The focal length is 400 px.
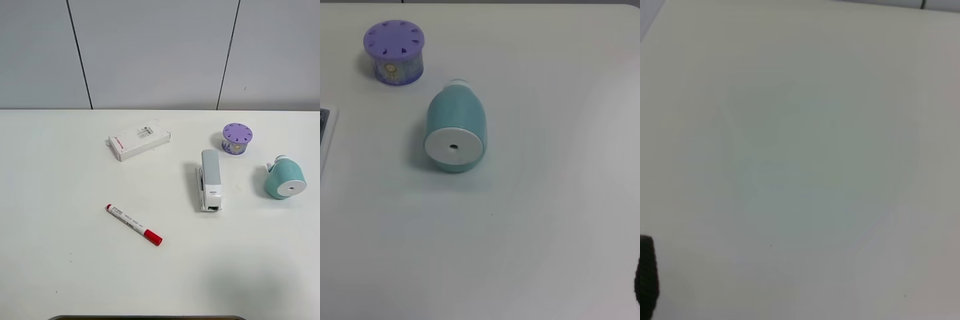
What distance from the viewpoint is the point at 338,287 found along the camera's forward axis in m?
0.364

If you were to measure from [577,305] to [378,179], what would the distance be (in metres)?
0.236

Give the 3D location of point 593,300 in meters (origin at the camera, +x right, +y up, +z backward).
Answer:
(0.102, -0.126, -0.371)

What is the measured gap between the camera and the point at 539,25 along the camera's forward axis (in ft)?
2.076

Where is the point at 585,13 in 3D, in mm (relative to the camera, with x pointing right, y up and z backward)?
(167, 233, -658)

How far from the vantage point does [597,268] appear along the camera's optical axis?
39.0cm

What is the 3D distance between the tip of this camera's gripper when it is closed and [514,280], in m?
0.272

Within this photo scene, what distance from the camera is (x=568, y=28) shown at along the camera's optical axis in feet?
2.072

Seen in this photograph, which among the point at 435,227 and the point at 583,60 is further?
the point at 583,60

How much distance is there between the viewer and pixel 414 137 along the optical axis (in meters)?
0.480

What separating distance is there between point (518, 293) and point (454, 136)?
0.517 feet

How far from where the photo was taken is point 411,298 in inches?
14.25

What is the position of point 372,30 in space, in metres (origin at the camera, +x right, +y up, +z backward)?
(-0.132, 0.159, -0.499)

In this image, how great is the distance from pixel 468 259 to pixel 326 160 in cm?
19.6

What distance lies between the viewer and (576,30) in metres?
0.629

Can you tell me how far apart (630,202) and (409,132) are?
0.260 metres

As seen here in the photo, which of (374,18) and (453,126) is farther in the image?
(374,18)

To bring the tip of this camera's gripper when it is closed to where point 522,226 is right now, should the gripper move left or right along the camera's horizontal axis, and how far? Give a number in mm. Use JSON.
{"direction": "right", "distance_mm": 45}

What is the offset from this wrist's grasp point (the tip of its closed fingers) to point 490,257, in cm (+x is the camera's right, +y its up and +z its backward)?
(1.2, -6.3, -27.0)

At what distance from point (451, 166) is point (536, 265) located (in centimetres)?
13.6

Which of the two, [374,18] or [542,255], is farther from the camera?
[374,18]

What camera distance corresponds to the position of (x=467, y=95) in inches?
16.43

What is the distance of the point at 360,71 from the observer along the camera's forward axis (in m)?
0.547

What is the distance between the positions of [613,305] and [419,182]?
0.223 meters

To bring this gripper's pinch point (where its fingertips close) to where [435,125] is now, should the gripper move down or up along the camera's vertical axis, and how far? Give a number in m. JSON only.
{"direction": "up", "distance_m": 0.064}
